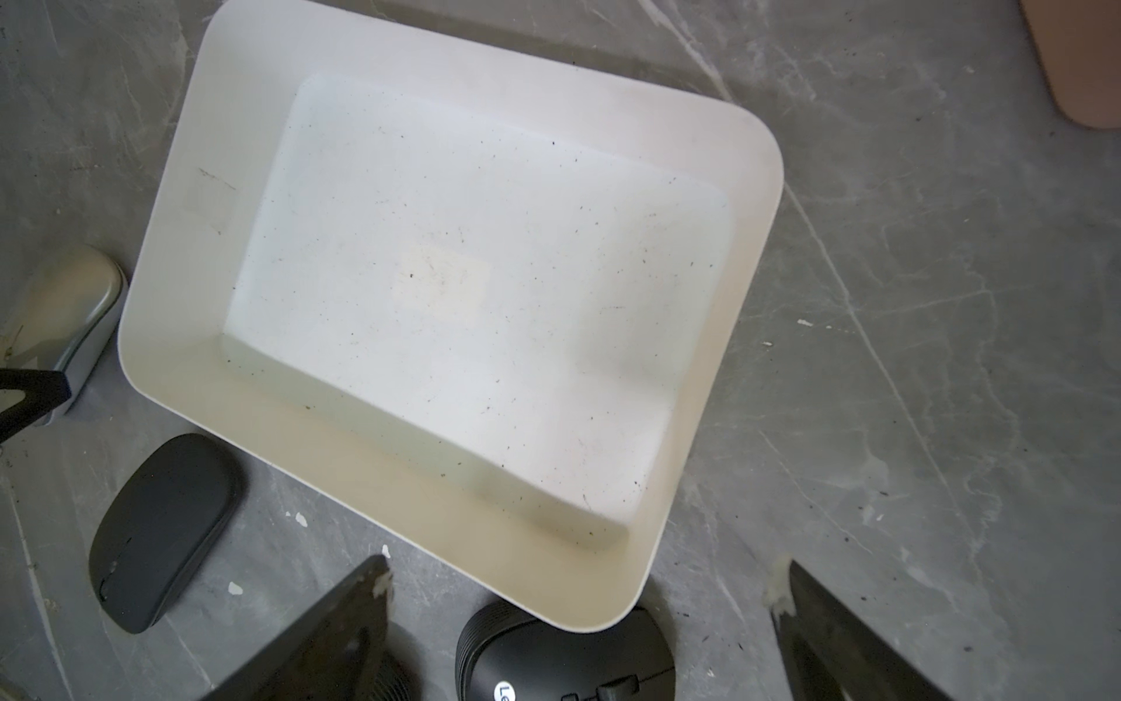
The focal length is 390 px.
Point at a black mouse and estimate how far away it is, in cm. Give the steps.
Pixel: (519, 658)
Opposite edges: (456, 651), (669, 651)
Size in pixels = 669 - 456 = 213 px
True size: about 9.4 cm
Distance = focal length * true size / size in pixels = 390 * 9.4 / 213 = 17.2 cm
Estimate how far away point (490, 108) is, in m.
0.201
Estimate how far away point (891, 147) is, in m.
0.167
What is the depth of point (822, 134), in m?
0.173
